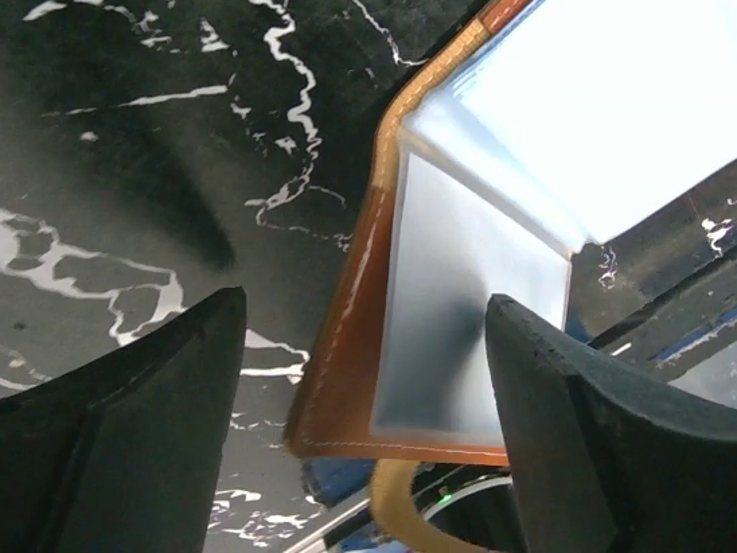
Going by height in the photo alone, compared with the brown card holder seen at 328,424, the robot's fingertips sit higher.
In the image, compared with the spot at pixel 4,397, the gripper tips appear higher.
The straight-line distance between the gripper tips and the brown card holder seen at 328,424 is 0.037 m.
